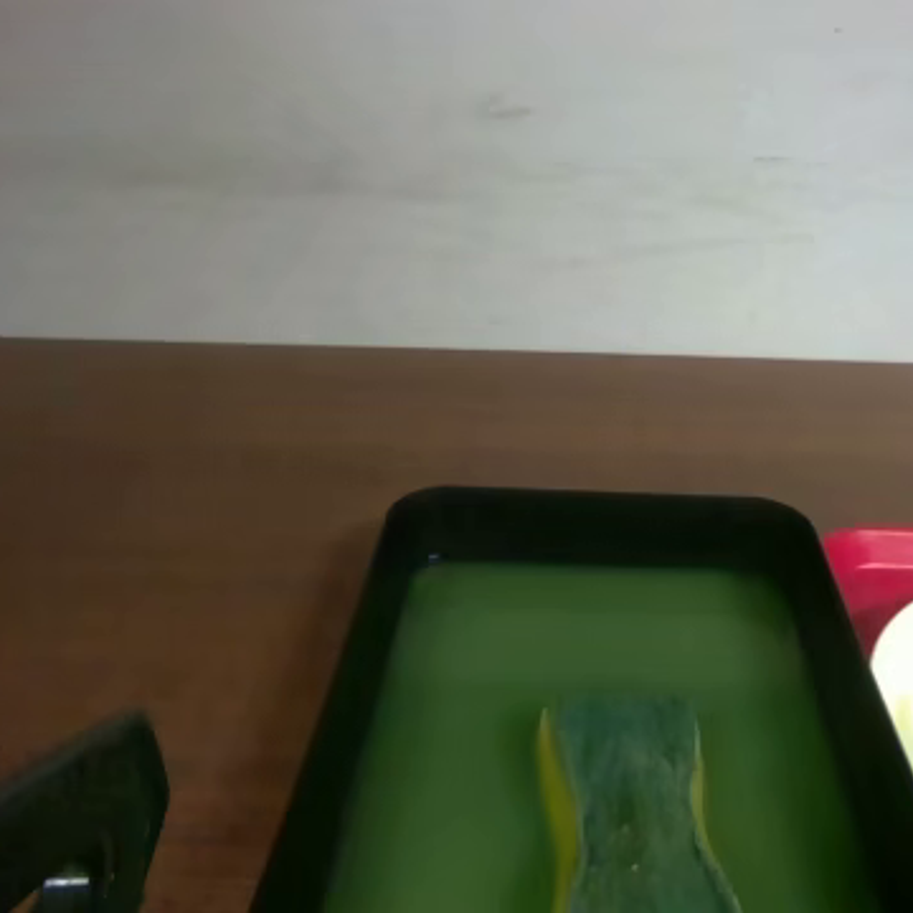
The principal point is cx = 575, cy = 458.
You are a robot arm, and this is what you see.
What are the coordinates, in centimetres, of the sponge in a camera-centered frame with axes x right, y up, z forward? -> (1.4, -9.4, 27.1)
